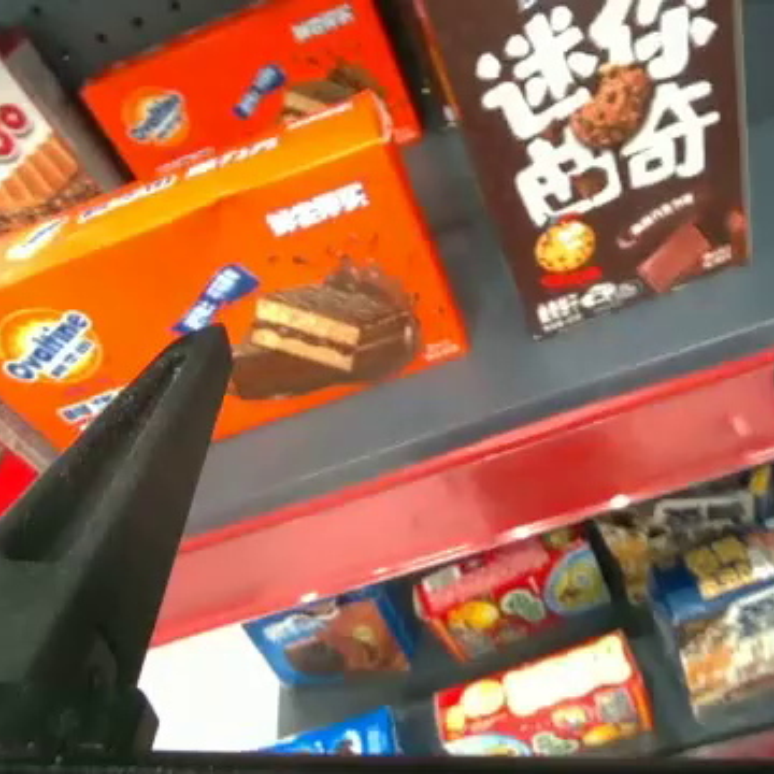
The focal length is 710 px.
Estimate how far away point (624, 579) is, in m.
0.59
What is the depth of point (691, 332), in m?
0.27
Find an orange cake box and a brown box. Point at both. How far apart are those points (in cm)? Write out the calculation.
Orange cake box: at (267, 244), depth ≈ 24.5 cm
Brown box: at (592, 82), depth ≈ 21.9 cm
Difference across the image ≈ 11.6 cm
Depth difference = 24.5 - 21.9 = 2.6 cm
Total distance = √(difference across the image² + depth difference²) = √(11.6² + 2.6²) = 11.9 cm
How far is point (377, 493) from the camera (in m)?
0.26
